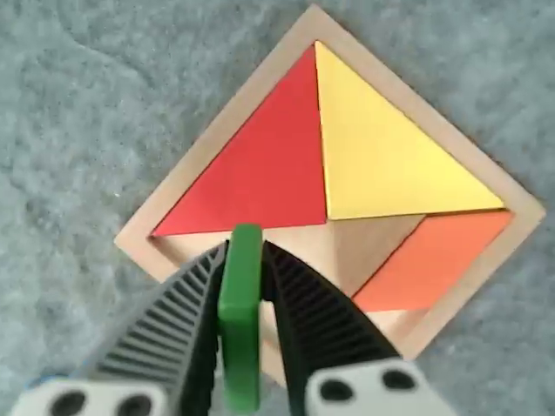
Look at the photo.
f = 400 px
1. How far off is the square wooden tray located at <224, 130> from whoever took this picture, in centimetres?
The depth is 14.4 cm.
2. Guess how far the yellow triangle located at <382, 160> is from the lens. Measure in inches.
Estimated at 5.7 in.
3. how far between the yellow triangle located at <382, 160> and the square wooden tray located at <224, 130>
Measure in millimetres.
approx 59 mm
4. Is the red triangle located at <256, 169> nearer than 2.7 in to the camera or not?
No.
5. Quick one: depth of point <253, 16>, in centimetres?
The camera is 14.6 cm from point <253, 16>.
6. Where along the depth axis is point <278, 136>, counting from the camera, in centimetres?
Roughly 14.5 cm.
